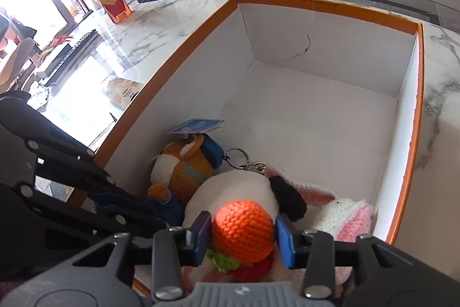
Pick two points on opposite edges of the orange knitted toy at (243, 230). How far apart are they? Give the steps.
True span ~ 3.5 cm
Endpoints: (243, 200), (243, 263)
Span in the image = 263 - 200 = 63 px
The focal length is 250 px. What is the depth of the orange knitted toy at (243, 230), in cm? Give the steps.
Distance = focal length * true span / span in the image = 250 * 3.5 / 63 = 13.9 cm
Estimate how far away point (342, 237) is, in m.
0.16
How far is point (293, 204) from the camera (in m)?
0.19
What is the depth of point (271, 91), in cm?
32.0
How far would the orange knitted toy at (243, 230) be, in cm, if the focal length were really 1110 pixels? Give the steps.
Distance = focal length * true span / span in the image = 1110 * 3.5 / 63 = 61.7 cm
